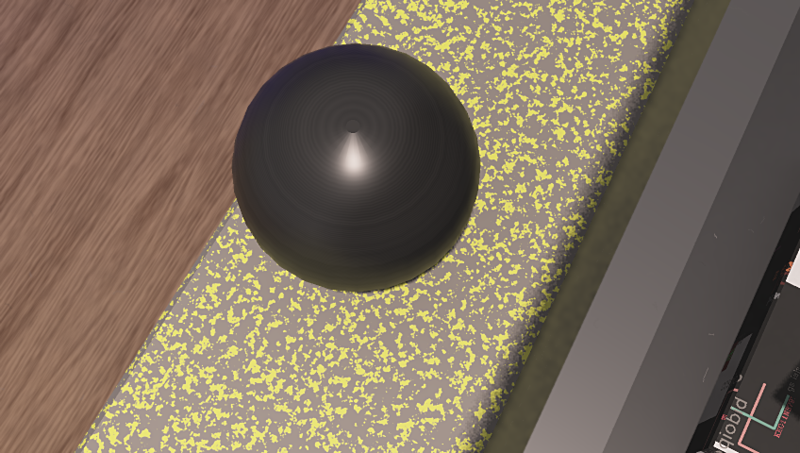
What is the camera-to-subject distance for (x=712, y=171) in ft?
0.53

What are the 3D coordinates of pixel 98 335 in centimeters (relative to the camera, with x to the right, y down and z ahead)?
(-29.6, 10.7, 123.5)

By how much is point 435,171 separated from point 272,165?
0.04 m

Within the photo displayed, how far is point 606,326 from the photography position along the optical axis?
0.15 meters

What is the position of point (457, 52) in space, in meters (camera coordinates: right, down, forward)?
(0.016, -0.048, 0.348)

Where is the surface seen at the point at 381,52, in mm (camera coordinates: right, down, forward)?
(-4, -41, 295)

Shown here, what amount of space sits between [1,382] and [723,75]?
1154 mm

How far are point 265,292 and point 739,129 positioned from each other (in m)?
0.19

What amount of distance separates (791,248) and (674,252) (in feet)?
0.53

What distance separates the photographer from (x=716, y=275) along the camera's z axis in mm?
329

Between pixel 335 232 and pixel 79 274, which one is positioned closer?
pixel 335 232

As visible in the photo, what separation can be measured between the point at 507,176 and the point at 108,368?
3.128 feet

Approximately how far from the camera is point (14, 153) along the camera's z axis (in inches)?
50.52

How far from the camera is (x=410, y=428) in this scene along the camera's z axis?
32.1 cm

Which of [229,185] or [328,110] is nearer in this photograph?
[328,110]

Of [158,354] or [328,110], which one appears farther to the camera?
[158,354]

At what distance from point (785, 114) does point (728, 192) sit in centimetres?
2.8

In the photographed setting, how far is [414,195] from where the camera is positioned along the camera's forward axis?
0.28 metres

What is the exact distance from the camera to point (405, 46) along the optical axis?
0.35 meters

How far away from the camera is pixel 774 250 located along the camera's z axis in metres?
0.33

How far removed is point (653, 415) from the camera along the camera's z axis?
31.9 cm

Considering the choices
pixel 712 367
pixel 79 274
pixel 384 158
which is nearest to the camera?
pixel 384 158

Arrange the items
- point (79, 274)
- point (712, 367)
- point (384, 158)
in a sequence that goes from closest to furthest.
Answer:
point (384, 158), point (712, 367), point (79, 274)
